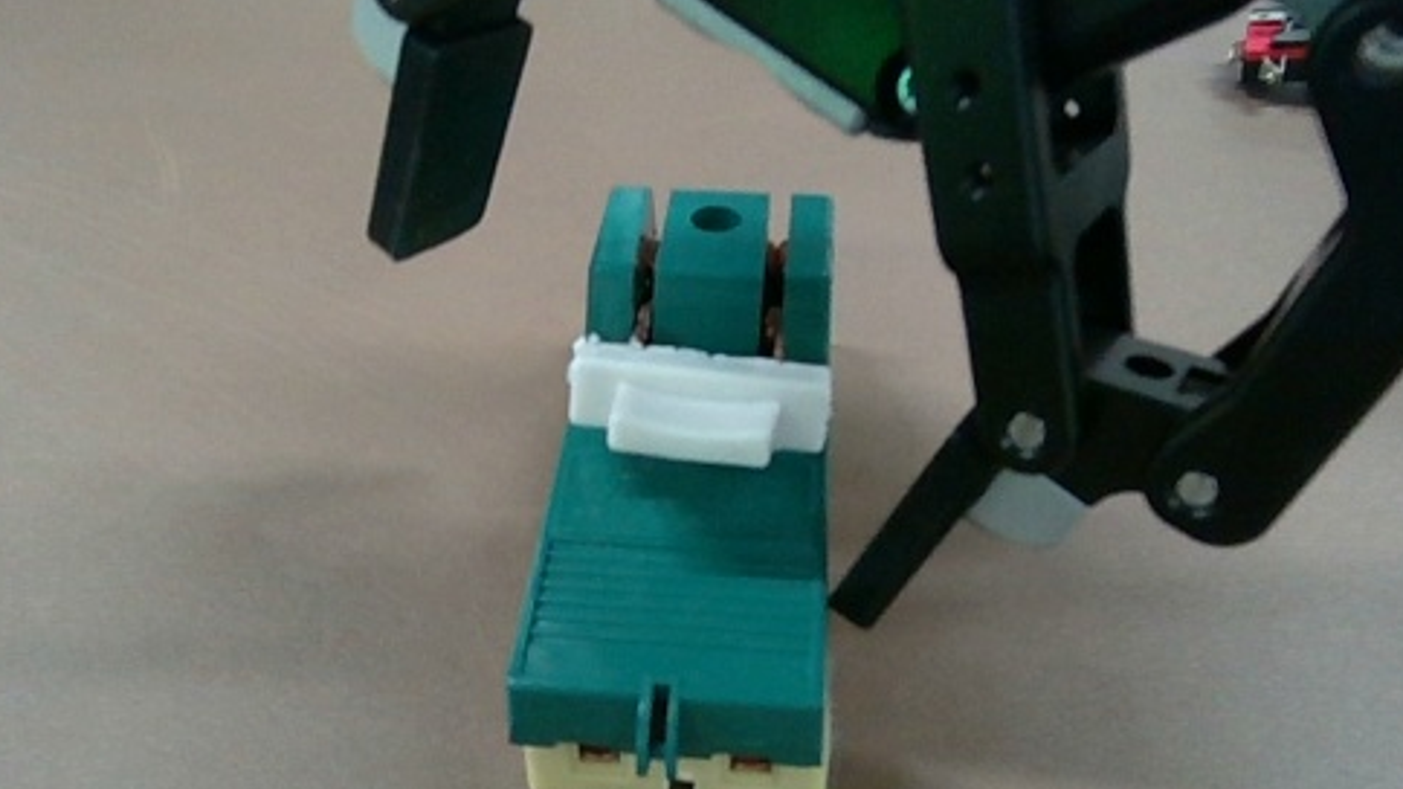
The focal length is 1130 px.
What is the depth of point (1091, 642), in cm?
19.0
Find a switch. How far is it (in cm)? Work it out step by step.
Pixel: (682, 596)
Edge pixels: (548, 501), (826, 504)
Size in the image = sqrt((826 - 548)^2 + (504 - 501)^2) = 278 px
Real size: about 4.2 cm
Depth = focal length * real size / size in the image = 1130 * 4.2 / 278 = 17.1 cm
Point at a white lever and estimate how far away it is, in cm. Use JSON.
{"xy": [700, 413], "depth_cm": 15.7}
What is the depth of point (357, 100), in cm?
33.8
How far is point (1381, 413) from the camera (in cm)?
23.0
